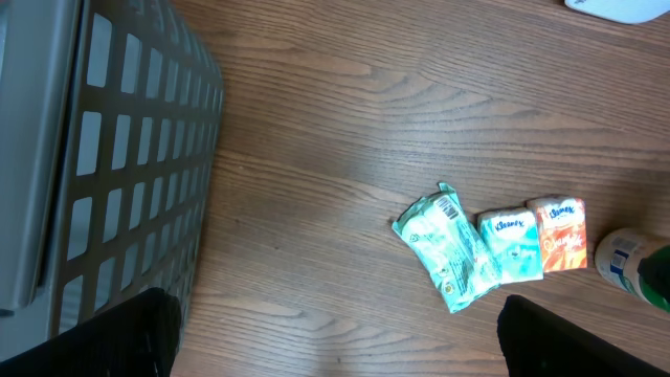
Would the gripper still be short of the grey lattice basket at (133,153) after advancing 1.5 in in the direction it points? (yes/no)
yes
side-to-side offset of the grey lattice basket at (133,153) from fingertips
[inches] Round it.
4 in left
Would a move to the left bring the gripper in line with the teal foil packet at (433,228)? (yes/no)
no
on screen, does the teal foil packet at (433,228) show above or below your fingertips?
above
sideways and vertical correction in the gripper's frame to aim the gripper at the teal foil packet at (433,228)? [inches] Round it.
4 in right, 5 in down
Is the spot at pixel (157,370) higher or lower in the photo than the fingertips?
lower
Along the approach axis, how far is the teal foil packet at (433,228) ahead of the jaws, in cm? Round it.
23 cm
